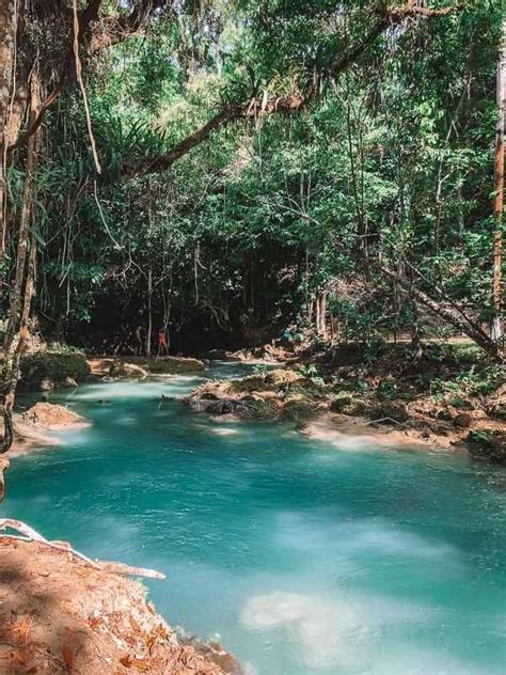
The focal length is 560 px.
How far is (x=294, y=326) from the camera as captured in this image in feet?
52.1

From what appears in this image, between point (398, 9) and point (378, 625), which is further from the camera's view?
point (398, 9)

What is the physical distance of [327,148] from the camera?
12172 millimetres

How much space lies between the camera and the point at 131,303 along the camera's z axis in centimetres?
1781

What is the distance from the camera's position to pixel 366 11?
19.4 feet

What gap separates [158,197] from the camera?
344 inches

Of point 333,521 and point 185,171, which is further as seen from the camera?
point 185,171

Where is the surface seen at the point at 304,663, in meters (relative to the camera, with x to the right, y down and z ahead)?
(0.25, 1.59, 2.73)

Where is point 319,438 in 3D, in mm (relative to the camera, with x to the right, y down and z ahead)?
(844, 1276, 7105)

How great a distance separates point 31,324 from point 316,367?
6.42 metres

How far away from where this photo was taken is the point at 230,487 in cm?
534

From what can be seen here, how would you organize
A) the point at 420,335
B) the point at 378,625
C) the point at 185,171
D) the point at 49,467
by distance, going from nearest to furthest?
the point at 378,625 < the point at 49,467 < the point at 420,335 < the point at 185,171

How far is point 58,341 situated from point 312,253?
6560 millimetres

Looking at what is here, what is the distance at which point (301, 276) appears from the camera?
51.5ft

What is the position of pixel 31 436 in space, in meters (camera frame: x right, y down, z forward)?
(-2.69, 1.20, 6.82)

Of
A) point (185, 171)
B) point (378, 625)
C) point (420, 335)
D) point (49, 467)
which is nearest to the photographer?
point (378, 625)

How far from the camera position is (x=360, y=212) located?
8.08 m

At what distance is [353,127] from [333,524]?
26.5 ft

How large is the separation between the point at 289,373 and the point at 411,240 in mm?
3346

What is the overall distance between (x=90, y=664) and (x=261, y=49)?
269 inches

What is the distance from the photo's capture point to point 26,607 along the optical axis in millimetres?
1951

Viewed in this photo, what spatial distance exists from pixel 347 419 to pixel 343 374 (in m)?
3.07
